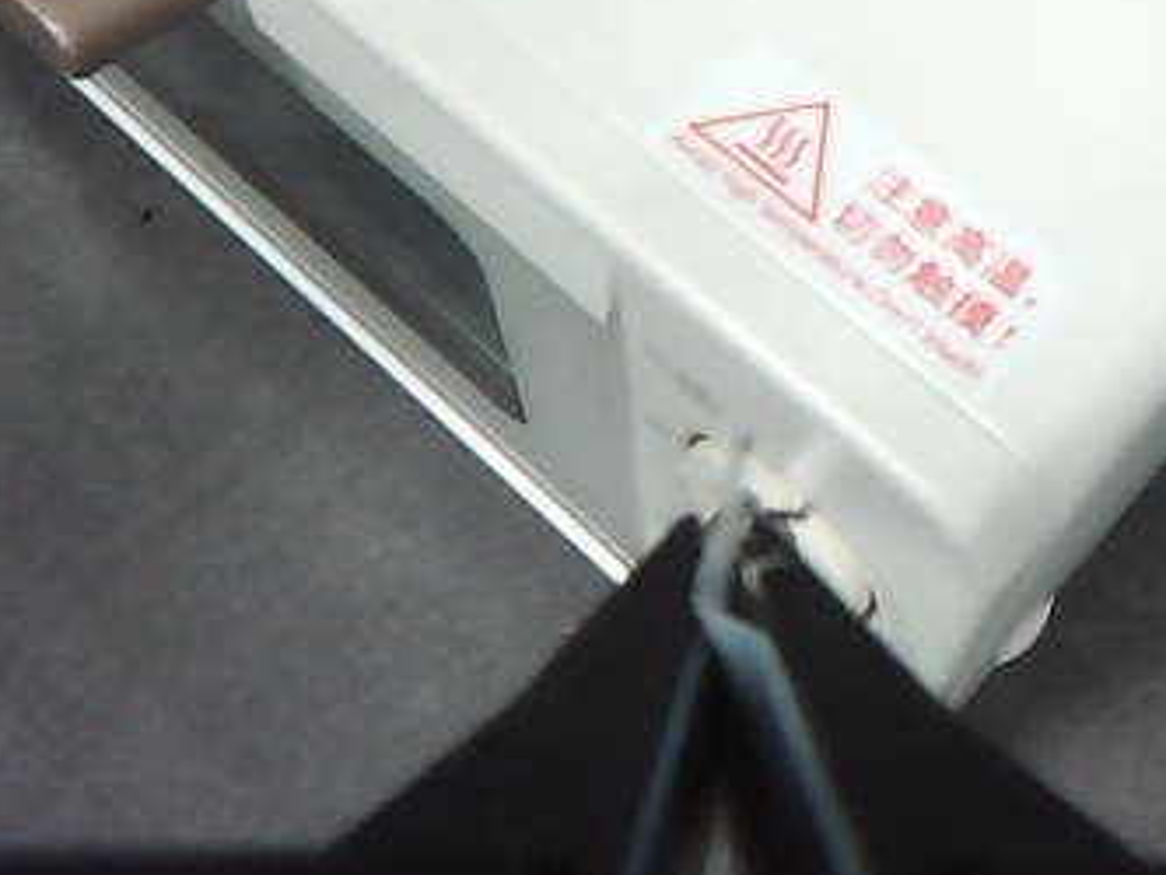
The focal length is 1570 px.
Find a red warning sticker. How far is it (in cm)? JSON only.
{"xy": [947, 281], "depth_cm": 18.9}
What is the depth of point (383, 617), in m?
0.374
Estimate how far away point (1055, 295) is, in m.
0.189
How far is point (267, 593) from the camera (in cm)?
37.6
